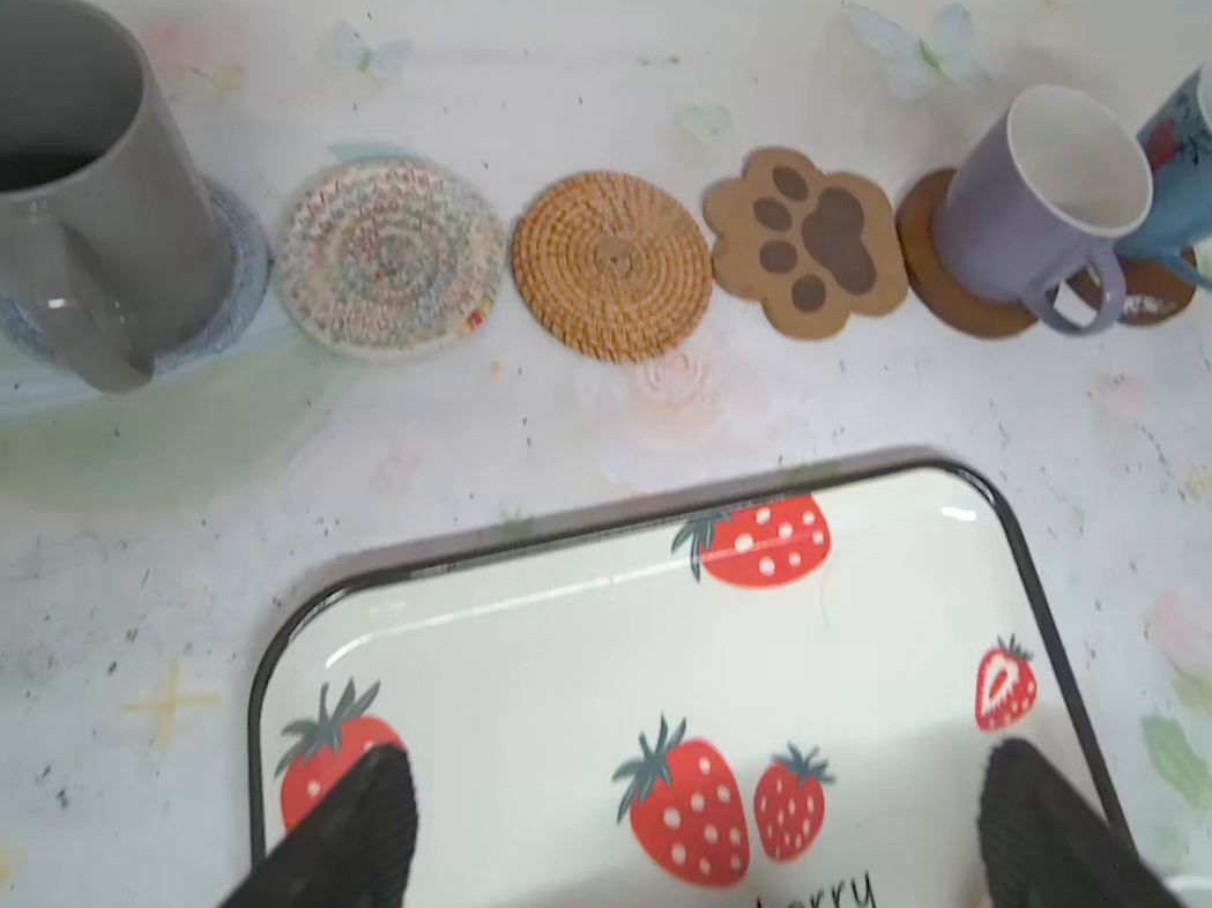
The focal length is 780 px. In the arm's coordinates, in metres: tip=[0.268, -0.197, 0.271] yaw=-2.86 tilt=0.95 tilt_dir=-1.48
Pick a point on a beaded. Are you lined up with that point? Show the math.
Beaded: at (389, 262)
Spot straight below the gripper: (537, 773)
Error right in the picture ≈ -0.089 m
Error up in the picture ≈ 0.211 m
Picture right, in the arm's axes = (cos(yaw), sin(yaw)) = (cos(-2.86), sin(-2.86)) = (-0.961, -0.278)
Picture up, in the arm's axes = (-sin(yaw), cos(yaw)) = (0.278, -0.961)
Move = error right · picture right + error up · picture up = -0.089 · (-0.961, -0.278) + 0.211 · (0.278, -0.961) = (0.144, -0.178) m
New position = tip + move = (0.268, -0.197) + (0.144, -0.178) = (0.412, -0.375) m
Length of the move = √(0.144² + (-0.178)²) = 0.229 m
Lined up (within 0.02 m)? 0.229 ≥ 0.02, so no
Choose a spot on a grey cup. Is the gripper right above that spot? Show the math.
Grey cup: at (29, 161)
Spot straight below the gripper: (537, 773)
Error right in the picture ≈ -0.221 m
Error up in the picture ≈ 0.208 m
Picture right, in the arm's axes = (cos(yaw), sin(yaw)) = (cos(-2.86), sin(-2.86)) = (-0.961, -0.278)
Picture up, in the arm's axes = (-sin(yaw), cos(yaw)) = (0.278, -0.961)
Move = error right · picture right + error up · picture up = -0.221 · (-0.961, -0.278) + 0.208 · (0.278, -0.961) = (0.270, -0.138) m
New position = tip + move = (0.268, -0.197) + (0.270, -0.138) = (0.538, -0.335) m
Length of the move = √(0.270² + (-0.138)²) = 0.303 m
Lined up (within 0.02 m)? 0.303 ≥ 0.02, so no
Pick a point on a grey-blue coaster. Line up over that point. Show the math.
Grey-blue coaster: at (245, 283)
Spot straight below the gripper: (537, 773)
Error right in the picture ≈ -0.150 m
Error up in the picture ≈ 0.192 m
Picture right, in the arm's axes = (cos(yaw), sin(yaw)) = (cos(-2.86), sin(-2.86)) = (-0.961, -0.278)
Picture up, in the arm's axes = (-sin(yaw), cos(yaw)) = (0.278, -0.961)
Move = error right · picture right + error up · picture up = -0.150 · (-0.961, -0.278) + 0.192 · (0.278, -0.961) = (0.198, -0.143) m
New position = tip + move = (0.268, -0.197) + (0.198, -0.143) = (0.466, -0.340) m
Length of the move = √(0.198² + (-0.143)²) = 0.244 m
Already lined up (within 0.02 m)? 0.244 ≥ 0.02, so no
